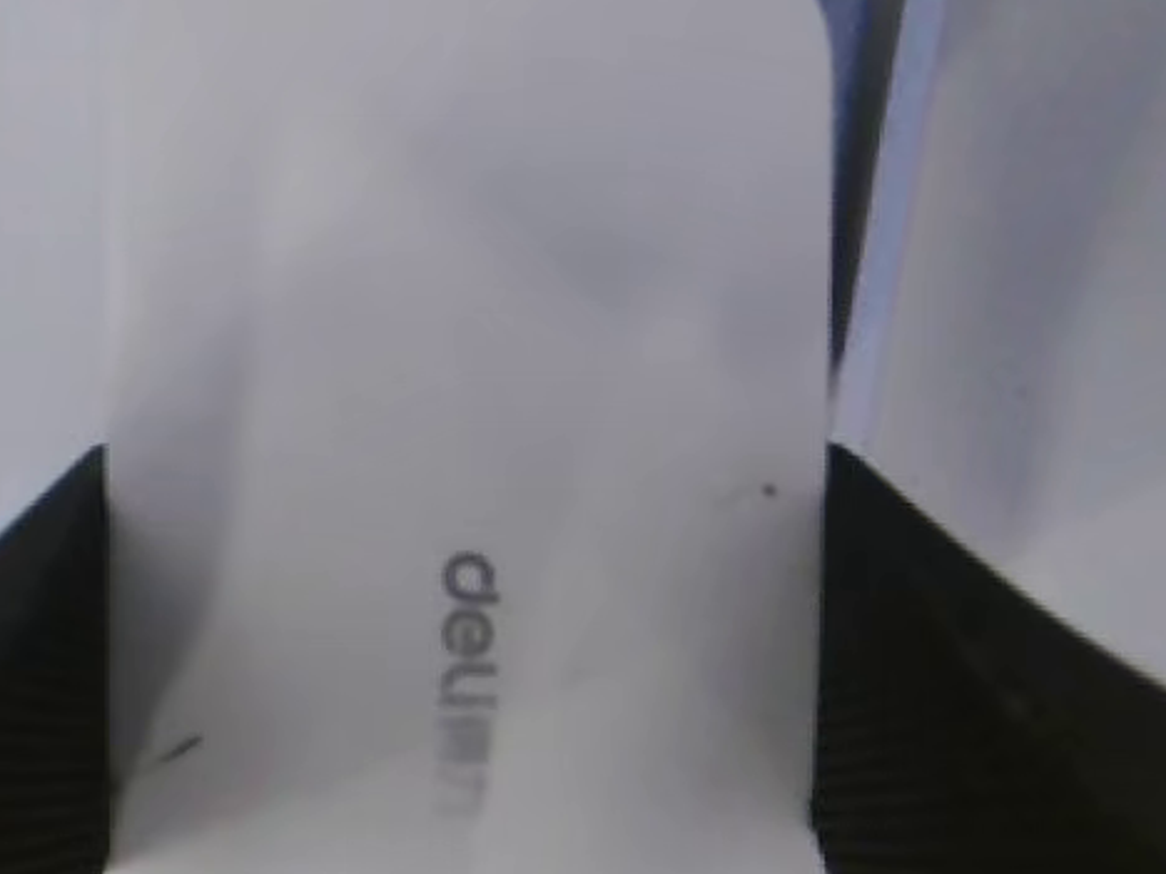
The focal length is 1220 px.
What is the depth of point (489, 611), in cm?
10.6
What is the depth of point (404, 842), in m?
0.105
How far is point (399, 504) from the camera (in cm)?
10.5
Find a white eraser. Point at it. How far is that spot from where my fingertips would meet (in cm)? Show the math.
Where the fingertips would meet: at (462, 522), depth: about 12.1 cm
White eraser: at (469, 339), depth: about 10.4 cm
Forward = object depth - fingertip depth = 10.4 - 12.1 = -1.7 cm
Right of the fingertips: about 0.1 cm
Down from the fingertips: about -1.9 cm
Distance = sqrt(forward^2 + right^2 + down^2) = sqrt((-1.7)^2 + 0.1^2 + (-1.9)^2) = 2.6 cm
